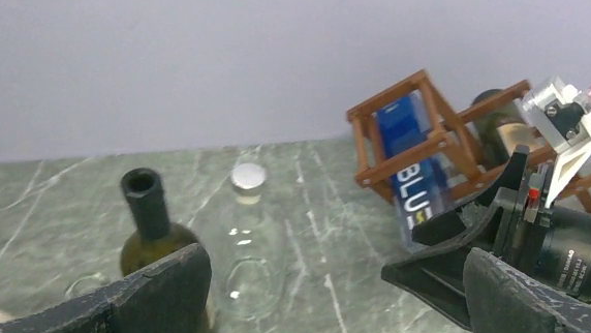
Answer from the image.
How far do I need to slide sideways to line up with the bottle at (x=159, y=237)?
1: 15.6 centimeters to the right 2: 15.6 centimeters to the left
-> 2
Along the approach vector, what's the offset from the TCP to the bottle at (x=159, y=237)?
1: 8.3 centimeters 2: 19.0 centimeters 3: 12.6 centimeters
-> 3
